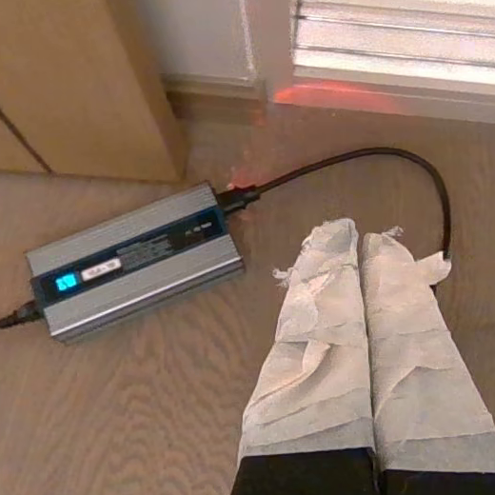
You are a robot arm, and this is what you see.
open gripper how much for the grey charger box seen at (154, 254), in cm?
roughly 11.2 centimetres
How big is the grey charger box seen at (154, 254) along its longest side, in cm?
roughly 22.6 centimetres
